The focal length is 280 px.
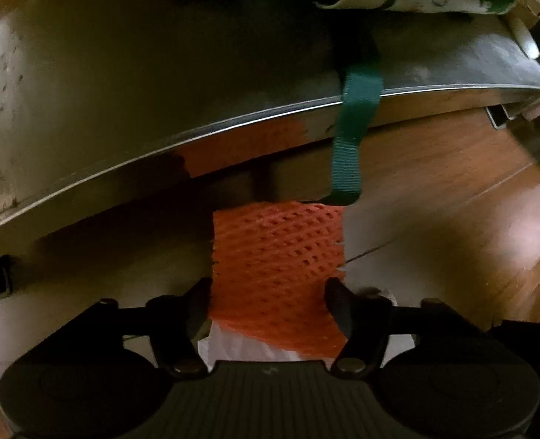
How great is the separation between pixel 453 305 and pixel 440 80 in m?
0.186

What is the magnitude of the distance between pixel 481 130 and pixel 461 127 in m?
0.039

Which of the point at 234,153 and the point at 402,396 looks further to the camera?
the point at 234,153

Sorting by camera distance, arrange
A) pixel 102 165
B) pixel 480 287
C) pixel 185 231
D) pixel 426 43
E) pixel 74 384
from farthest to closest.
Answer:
1. pixel 480 287
2. pixel 185 231
3. pixel 426 43
4. pixel 102 165
5. pixel 74 384

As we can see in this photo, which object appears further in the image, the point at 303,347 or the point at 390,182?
the point at 390,182

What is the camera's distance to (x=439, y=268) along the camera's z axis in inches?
7.83

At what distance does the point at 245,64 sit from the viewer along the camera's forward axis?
85 millimetres

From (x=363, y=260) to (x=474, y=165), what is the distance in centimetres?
16.9

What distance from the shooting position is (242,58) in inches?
3.35

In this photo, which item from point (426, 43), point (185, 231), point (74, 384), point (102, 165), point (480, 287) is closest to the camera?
point (74, 384)

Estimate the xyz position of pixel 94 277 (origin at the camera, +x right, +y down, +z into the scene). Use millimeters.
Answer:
(-122, 41, 164)

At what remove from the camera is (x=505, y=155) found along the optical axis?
23.8 cm

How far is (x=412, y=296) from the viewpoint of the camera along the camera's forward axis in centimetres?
19.2

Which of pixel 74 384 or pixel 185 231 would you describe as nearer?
pixel 74 384

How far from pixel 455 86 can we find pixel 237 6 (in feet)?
0.349

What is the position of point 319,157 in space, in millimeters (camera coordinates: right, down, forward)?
(37, -46, 201)

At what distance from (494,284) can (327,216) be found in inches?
8.28

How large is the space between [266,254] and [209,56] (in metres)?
0.094

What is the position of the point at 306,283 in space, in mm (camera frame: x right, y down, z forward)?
(17, 31, 132)

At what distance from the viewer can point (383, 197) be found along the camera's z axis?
20.2 centimetres

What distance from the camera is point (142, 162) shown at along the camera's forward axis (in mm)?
80

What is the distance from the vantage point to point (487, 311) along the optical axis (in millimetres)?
199

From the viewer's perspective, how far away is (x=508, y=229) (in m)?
0.220
